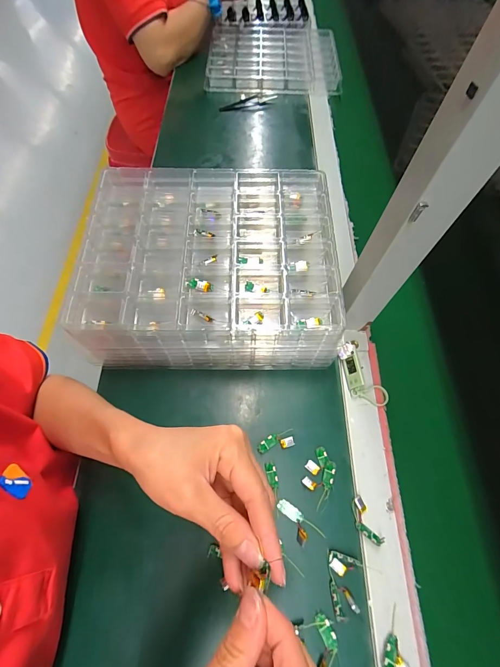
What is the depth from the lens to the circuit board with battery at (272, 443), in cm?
36.0
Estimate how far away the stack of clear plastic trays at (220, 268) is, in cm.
41.6
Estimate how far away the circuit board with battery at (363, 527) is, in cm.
32.7
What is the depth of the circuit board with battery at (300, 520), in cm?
32.3
